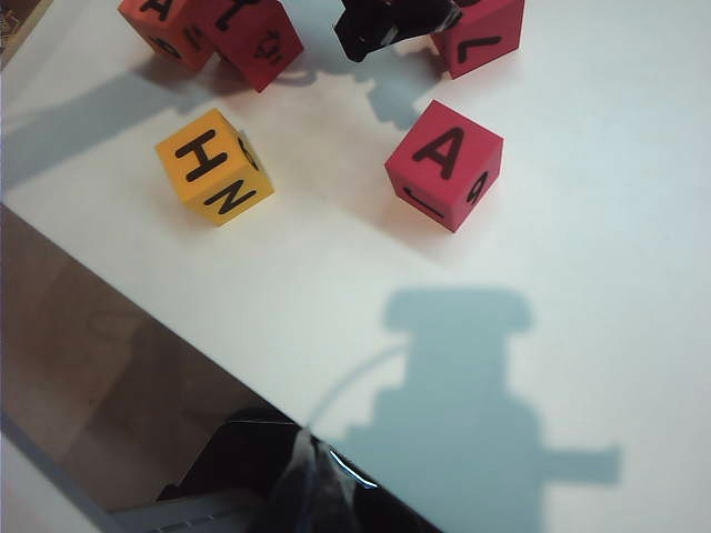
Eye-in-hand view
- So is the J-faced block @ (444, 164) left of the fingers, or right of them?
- My answer: right.
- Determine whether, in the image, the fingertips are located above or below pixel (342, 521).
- The fingertips appear above pixel (342, 521) in the image.
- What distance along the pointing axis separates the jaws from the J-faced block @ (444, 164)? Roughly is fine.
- 22 cm or so.
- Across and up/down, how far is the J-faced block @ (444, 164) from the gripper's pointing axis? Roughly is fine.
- The gripper should go 5 cm right and 2 cm down.
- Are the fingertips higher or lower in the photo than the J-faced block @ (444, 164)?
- In the photo, the fingertips appear lower than the J-faced block @ (444, 164).
